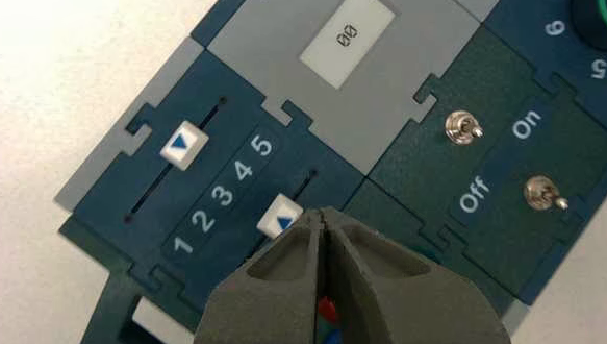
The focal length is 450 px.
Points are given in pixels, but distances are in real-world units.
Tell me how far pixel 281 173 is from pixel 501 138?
113mm

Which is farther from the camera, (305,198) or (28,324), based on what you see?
(28,324)

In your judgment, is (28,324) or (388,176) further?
(28,324)

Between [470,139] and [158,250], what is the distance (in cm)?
16.0

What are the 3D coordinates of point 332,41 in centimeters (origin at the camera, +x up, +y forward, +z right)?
(6.5, 22.0, 1.4)

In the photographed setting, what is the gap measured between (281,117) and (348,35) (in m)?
0.052

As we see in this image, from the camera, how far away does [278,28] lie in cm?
21.6

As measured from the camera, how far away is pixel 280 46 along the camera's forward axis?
8.51 inches

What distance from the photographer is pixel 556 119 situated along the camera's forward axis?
0.234 m

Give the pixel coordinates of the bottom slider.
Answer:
[279,218]

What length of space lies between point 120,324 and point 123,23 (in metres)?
0.189

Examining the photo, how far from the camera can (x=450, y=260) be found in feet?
0.750

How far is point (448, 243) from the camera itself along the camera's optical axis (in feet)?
0.749

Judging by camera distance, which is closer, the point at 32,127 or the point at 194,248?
the point at 194,248

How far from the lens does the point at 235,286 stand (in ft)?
0.281

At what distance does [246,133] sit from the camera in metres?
0.215

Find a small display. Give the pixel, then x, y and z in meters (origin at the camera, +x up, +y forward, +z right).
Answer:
[346, 37], at (0.067, 0.221, 0.021)

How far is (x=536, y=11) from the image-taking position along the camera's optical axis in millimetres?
231

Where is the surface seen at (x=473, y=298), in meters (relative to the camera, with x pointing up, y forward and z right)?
(-0.022, 0.080, 0.030)
